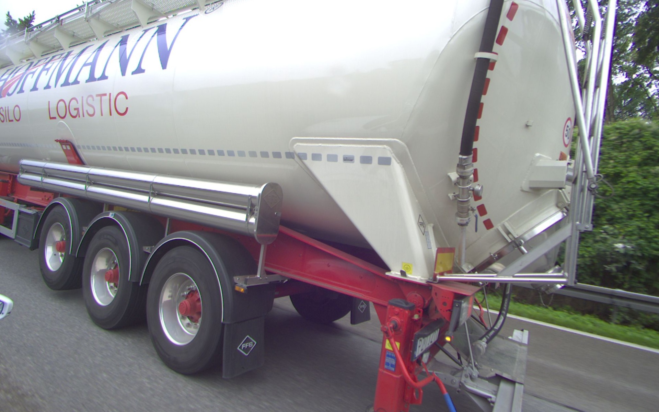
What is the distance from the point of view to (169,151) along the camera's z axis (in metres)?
3.34

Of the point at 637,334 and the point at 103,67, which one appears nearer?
the point at 103,67

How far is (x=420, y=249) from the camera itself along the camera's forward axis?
2.32 meters

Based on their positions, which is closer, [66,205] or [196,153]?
[196,153]

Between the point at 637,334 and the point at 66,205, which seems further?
the point at 637,334

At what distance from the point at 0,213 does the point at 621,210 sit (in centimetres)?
811

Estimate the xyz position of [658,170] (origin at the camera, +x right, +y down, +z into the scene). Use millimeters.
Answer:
(1843, -243, 1905)

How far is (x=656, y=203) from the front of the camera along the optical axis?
82.9 inches

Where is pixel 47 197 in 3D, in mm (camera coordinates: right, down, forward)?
(-4796, -294, 5735)

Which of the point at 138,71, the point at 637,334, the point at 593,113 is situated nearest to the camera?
the point at 593,113

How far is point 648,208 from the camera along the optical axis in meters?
2.10

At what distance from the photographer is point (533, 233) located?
2065 millimetres

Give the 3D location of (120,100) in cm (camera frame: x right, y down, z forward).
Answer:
(-224, -118, 360)

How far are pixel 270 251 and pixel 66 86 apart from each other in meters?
3.84

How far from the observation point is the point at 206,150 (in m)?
3.04

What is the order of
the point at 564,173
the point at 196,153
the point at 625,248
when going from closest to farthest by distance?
the point at 564,173 → the point at 625,248 → the point at 196,153

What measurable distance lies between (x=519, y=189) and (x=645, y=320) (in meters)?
8.21

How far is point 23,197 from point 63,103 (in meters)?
2.89

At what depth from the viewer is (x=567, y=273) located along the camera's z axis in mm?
2228

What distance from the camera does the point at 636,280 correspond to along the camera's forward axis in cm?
173

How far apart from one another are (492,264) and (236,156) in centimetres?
207

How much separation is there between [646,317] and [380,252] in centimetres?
822

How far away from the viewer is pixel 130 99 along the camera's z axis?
137 inches
